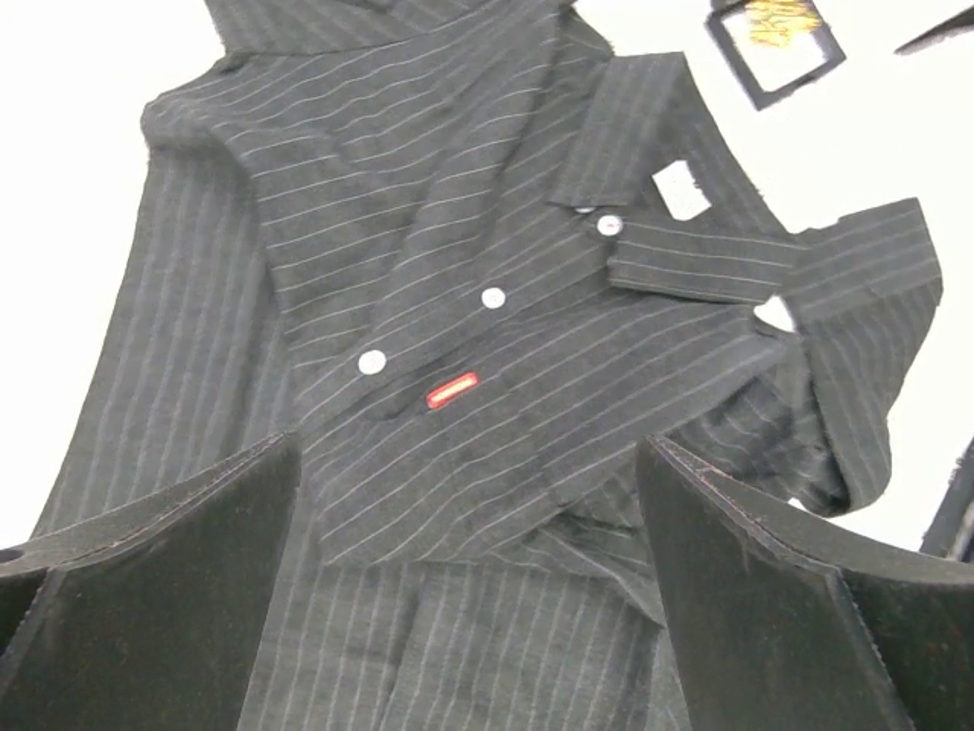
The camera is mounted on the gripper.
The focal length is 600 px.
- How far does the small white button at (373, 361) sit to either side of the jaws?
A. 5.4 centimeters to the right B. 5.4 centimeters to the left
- B
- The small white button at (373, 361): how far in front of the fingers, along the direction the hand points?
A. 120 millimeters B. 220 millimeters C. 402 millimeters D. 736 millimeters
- A
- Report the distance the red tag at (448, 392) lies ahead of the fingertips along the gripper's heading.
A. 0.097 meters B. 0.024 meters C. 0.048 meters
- A
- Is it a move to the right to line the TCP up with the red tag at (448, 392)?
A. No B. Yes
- A
